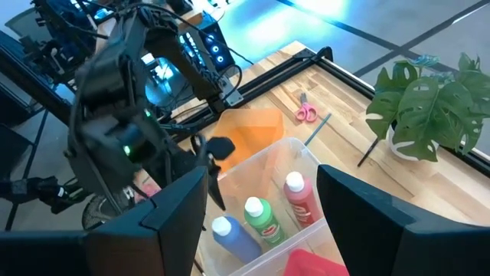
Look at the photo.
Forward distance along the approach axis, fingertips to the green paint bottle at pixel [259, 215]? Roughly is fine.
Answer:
248 millimetres.
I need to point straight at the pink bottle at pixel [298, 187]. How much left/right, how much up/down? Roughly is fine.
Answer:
Right by 81 millimetres; down by 172 millimetres.
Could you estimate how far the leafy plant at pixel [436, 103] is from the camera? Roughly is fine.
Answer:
375 millimetres.
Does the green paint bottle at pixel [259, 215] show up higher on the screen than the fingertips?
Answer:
No.
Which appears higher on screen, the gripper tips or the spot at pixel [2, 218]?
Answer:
The gripper tips.
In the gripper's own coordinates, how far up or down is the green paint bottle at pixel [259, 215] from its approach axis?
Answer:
Down by 214 millimetres.
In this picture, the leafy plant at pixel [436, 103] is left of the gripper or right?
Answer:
Right.
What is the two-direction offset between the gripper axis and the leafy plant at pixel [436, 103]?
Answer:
Right by 282 millimetres; down by 30 millimetres.
